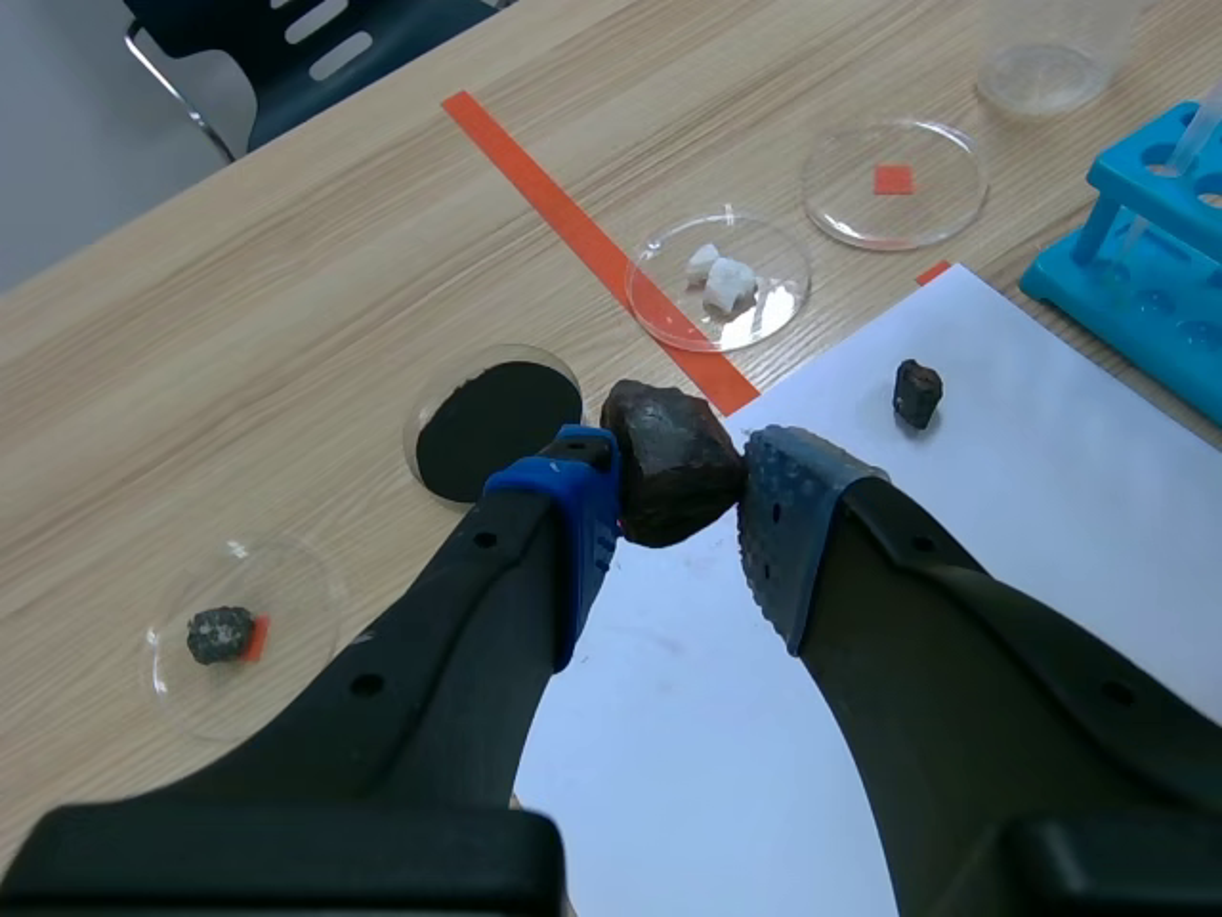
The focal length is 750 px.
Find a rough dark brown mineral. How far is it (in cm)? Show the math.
Position in the image: (684, 472)
Opposite edges: (660, 388), (691, 534)
Size in the image = sqrt((691 - 660)^2 + (534 - 388)^2) = 149 px
Real size ≈ 2.9 cm
Depth = focal length * real size / size in the image = 750 * 2.9 / 149 = 14.6 cm
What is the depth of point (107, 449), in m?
0.41
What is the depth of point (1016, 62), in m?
0.40
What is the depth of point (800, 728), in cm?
27.3
